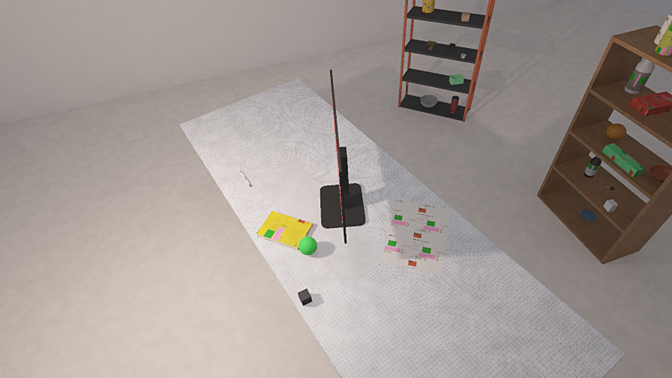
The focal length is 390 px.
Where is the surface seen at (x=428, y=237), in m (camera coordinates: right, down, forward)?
(0.335, 0.175, 1.401)

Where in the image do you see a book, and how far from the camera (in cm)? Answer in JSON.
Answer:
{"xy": [284, 229], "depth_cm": 144.2}

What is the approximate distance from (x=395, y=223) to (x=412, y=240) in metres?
0.096

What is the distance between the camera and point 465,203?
2.387 meters

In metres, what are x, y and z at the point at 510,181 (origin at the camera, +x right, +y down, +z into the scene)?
(1.121, -0.046, 2.488)

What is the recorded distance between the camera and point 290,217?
148.3 centimetres

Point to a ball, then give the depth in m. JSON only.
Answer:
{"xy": [307, 245], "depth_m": 1.335}

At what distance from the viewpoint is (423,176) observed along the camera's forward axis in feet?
8.422

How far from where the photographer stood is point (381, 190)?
1.573 metres

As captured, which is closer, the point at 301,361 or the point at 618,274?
the point at 301,361

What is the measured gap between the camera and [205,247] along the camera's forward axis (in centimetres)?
228.0

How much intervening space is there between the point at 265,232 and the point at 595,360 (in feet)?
3.600

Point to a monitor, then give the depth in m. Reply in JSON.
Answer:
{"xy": [332, 191], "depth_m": 1.572}

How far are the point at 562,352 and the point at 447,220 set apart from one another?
21.31 inches

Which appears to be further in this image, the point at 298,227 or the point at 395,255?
the point at 298,227

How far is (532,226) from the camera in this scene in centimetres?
223.8

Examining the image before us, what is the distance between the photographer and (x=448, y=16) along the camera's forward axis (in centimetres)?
254.3

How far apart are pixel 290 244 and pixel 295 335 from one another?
0.710m

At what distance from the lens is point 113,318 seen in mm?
2004

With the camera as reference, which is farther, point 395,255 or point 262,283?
point 262,283
